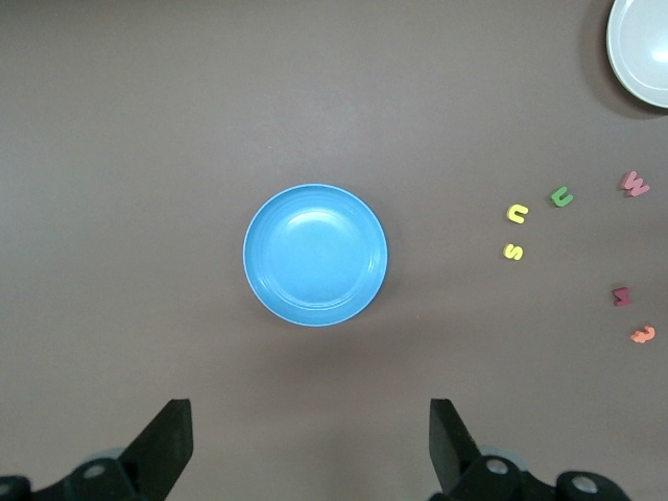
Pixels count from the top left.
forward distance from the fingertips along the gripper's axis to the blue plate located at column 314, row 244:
0.41 m.
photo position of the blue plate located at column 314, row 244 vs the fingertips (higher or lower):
Higher.
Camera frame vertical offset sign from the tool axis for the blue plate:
Up.
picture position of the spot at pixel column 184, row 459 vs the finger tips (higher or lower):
Lower.
